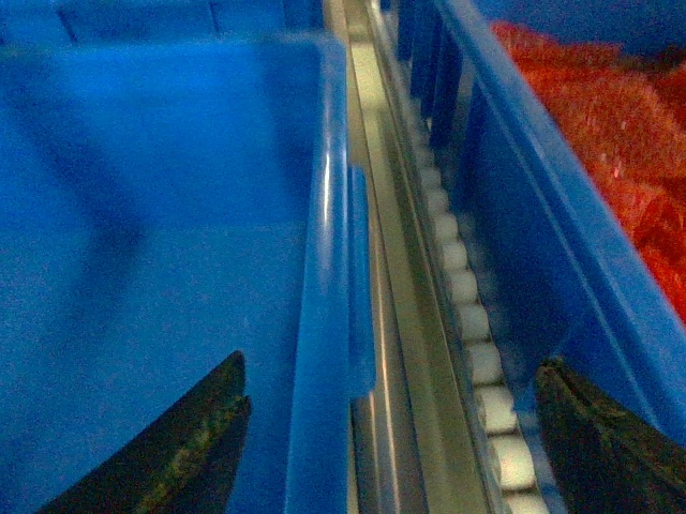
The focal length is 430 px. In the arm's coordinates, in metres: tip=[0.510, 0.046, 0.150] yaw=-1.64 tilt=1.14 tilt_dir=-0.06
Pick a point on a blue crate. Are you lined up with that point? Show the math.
Blue crate: pixel (184, 202)
Spot straight below the gripper: (368, 487)
Error right in the image ≈ -0.150 m
Error up in the image ≈ 0.204 m
Image right, in the arm's axes = (cos(yaw), sin(yaw)) = (cos(-1.64), sin(-1.64)) = (-0.069, -0.998)
Image up, in the arm's axes = (-sin(yaw), cos(yaw)) = (0.998, -0.069)
Move = error right × image right + error up × image up = -0.150 × (-0.069, -0.998) + 0.204 × (0.998, -0.069) = (0.214, 0.136) m
New position = tip + move = (0.510, 0.046) + (0.214, 0.136) = (0.724, 0.182) m
Distance to move = √(0.214² + 0.136²) = 0.254 m
Lined up (within 0.02 m)? 0.254 ≥ 0.02, so no
